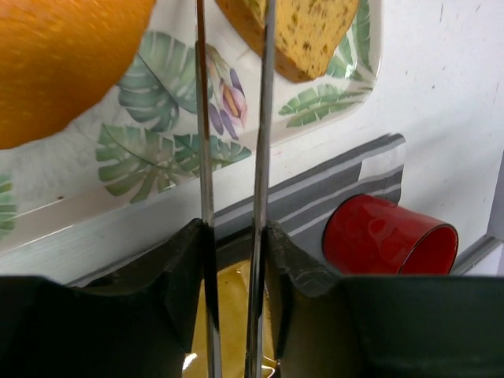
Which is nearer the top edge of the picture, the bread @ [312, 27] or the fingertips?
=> the bread @ [312, 27]
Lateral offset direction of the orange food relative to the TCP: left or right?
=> left
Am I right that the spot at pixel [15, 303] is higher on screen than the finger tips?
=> no
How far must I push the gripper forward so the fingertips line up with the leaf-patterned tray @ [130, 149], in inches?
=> 2.2 inches
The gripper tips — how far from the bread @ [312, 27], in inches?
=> 5.4 inches
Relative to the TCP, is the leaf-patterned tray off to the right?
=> no
